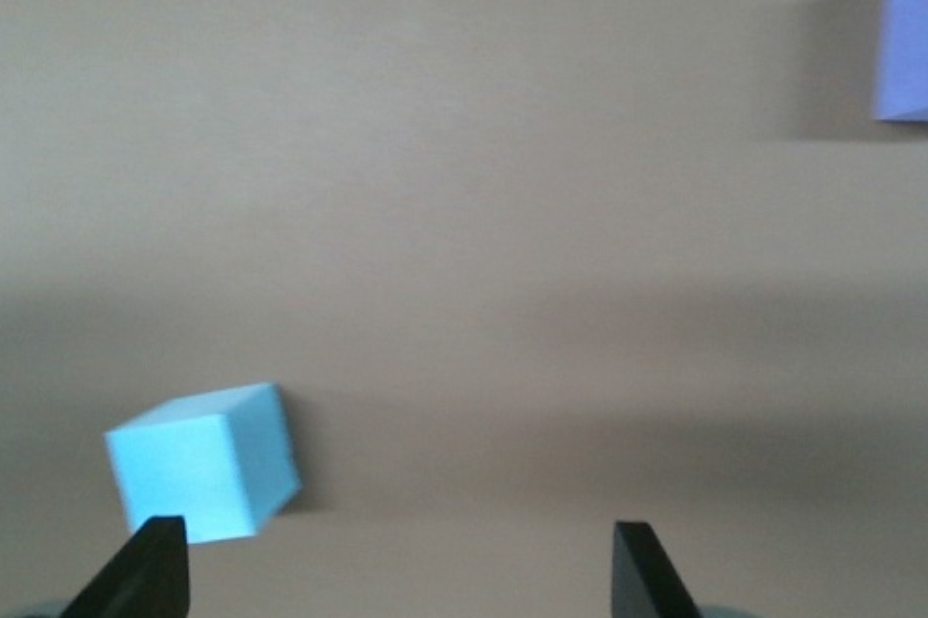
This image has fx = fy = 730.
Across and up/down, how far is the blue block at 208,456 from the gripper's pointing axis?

left: 102mm / down: 46mm

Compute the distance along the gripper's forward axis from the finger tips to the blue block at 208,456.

~168mm

